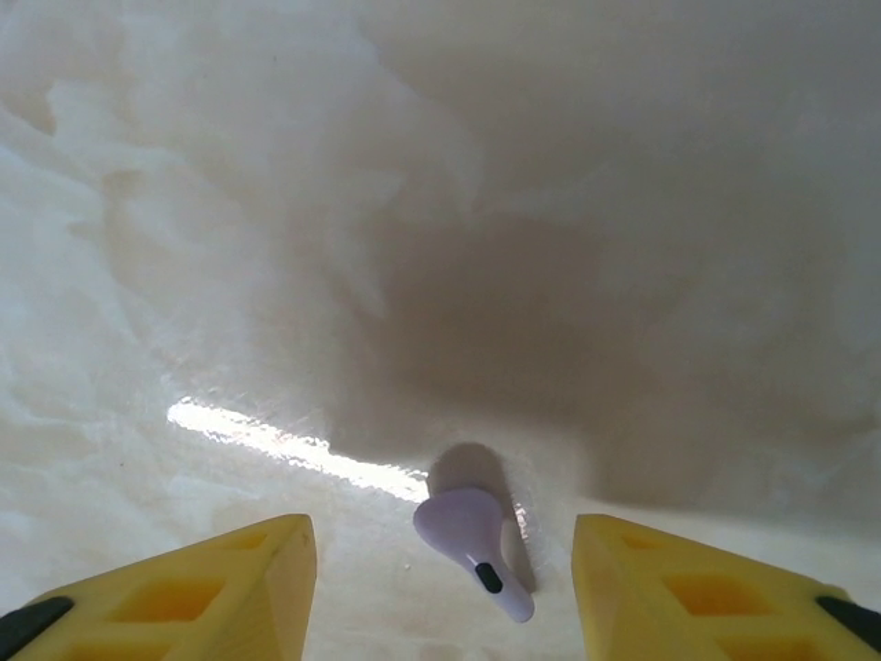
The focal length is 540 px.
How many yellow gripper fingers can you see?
Two
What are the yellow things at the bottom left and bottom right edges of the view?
They are the fingers of your gripper.
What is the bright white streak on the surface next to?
It is next to the small purple object.
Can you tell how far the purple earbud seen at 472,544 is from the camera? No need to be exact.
10 cm
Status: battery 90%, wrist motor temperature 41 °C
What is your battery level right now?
90%
